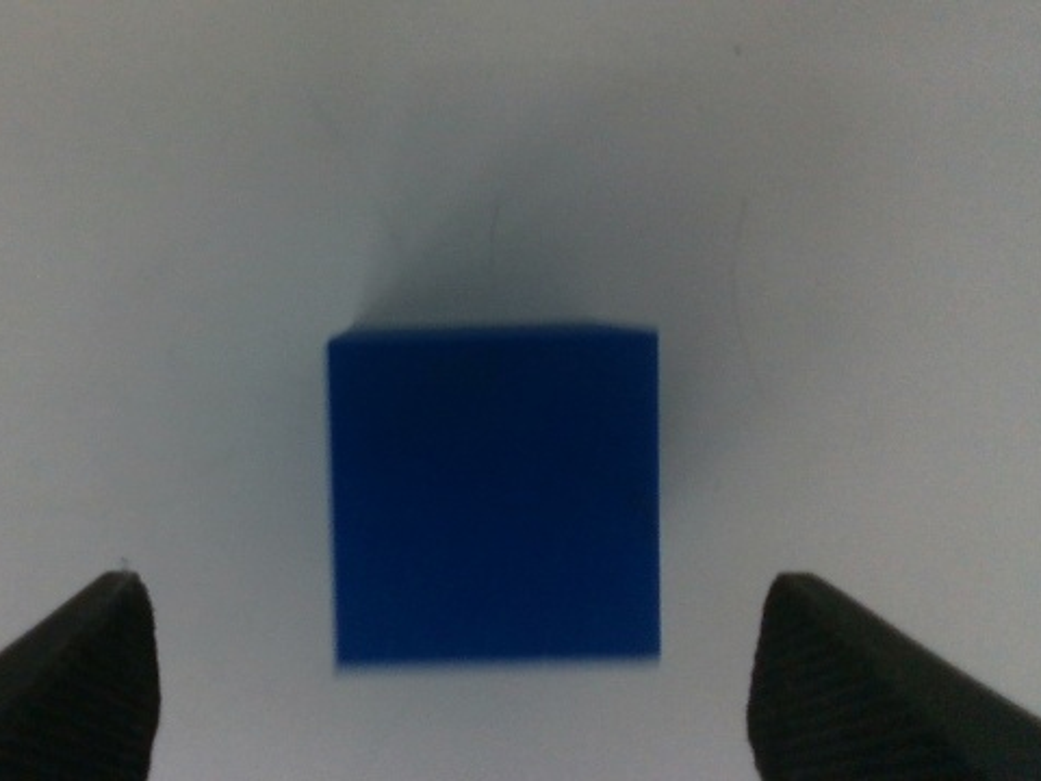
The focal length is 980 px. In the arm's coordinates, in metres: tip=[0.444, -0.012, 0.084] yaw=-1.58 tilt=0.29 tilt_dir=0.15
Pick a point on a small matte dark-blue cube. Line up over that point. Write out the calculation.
Small matte dark-blue cube: at (491, 419)
Going straight down, the gripper lands at: (455, 588)
Gap right in the image ≈ 0.005 m
Gap up in the image ≈ 0.025 m
Image right, in the arm's axes = (cos(yaw), sin(yaw)) = (cos(-1.58), sin(-1.58)) = (-0.009, -1.000)
Image up, in the arm's axes = (-sin(yaw), cos(yaw)) = (1.000, -0.009)
Move = gap right * image right + gap up * image up = 0.005 * (-0.009, -1.000) + 0.025 * (1.000, -0.009) = (0.025, -0.005) m
New position = tip + move = (0.444, -0.012) + (0.025, -0.005) = (0.469, -0.017) m
Length of the move = sqrt(0.025^2 + (-0.005)^2) = 0.025 m
Already lined up (within 0.02 m)? 0.025 >= 0.02, so no
